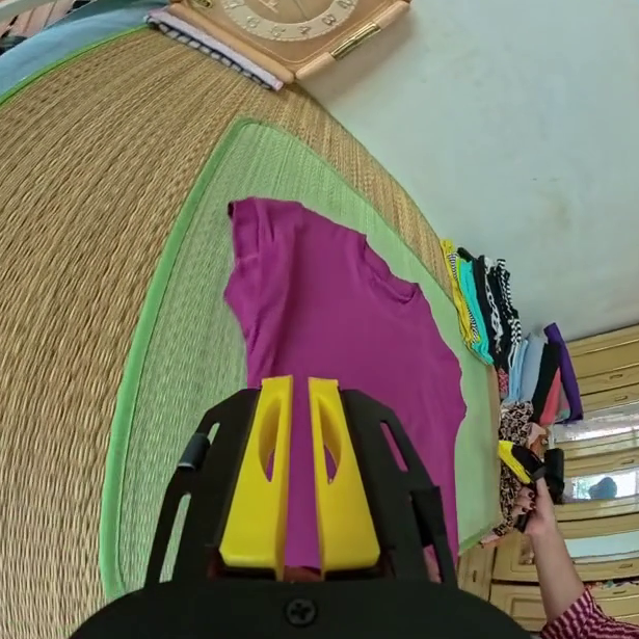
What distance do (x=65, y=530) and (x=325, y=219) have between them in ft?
1.764

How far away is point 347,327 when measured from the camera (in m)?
0.456

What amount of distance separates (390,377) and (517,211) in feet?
2.934

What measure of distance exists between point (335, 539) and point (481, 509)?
1017mm

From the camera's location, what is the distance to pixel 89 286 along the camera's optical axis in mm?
211

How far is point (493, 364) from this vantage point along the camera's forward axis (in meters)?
1.030

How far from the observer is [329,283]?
0.459 meters

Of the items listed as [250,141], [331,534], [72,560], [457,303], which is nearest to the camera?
[331,534]

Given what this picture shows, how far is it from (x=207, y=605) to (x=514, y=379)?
1604 millimetres

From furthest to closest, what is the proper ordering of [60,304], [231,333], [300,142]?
[300,142] → [231,333] → [60,304]

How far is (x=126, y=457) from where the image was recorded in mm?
182

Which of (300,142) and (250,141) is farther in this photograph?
(300,142)

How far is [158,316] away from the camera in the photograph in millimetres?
249

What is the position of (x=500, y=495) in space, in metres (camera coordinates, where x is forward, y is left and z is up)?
(0.949, -0.792, -0.690)

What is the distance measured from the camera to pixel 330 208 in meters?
0.554

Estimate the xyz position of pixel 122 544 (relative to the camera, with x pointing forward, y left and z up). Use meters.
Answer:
(0.146, 0.155, -0.165)

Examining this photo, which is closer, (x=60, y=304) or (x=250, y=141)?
(x=60, y=304)

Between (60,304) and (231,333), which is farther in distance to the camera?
(231,333)

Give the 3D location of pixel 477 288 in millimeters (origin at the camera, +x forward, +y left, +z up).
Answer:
(978, -561, 133)

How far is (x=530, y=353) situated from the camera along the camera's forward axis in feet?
4.199

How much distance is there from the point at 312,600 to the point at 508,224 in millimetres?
1261

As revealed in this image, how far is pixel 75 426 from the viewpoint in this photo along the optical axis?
0.163 m

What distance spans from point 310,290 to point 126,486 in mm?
328
